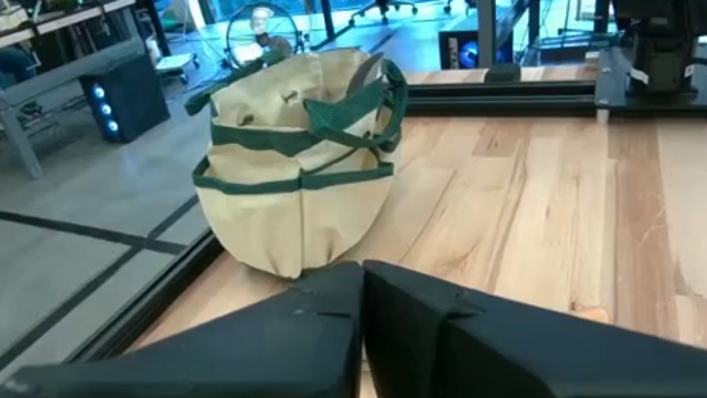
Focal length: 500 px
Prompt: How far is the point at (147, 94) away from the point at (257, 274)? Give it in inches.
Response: ~130.5in

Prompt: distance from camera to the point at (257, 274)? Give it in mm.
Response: ~428mm

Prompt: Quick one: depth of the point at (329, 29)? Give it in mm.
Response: ~4166mm

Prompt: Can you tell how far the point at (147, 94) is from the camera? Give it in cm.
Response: ~334.8cm

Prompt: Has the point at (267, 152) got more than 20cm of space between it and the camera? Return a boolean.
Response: True

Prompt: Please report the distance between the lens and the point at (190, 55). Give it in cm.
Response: ~418.7cm

